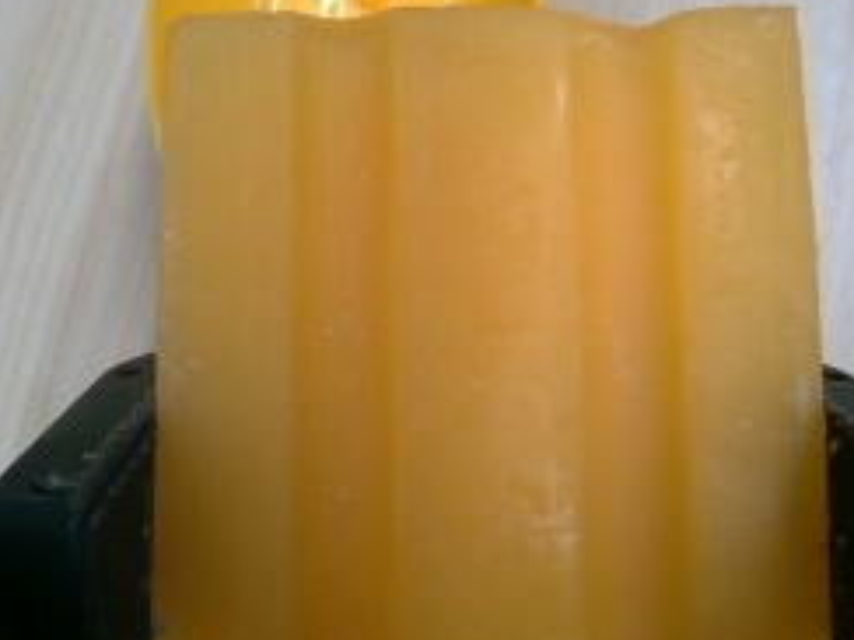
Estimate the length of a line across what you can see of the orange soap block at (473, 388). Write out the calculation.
Real size ≈ 6.6 cm
Endpoints: (159, 388), (820, 388)
Size in the image = 820 - 159 = 661 px
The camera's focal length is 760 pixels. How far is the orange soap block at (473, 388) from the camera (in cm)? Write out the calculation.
Depth = focal length × real size / size in the image = 760 × 6.6 / 661 = 7.6 cm
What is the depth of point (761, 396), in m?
0.075
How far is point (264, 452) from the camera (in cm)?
7.5
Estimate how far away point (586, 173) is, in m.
0.075
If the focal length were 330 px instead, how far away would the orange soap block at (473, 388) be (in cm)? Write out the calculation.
Depth = focal length × real size / size in the image = 330 × 6.6 / 661 = 3.3 cm
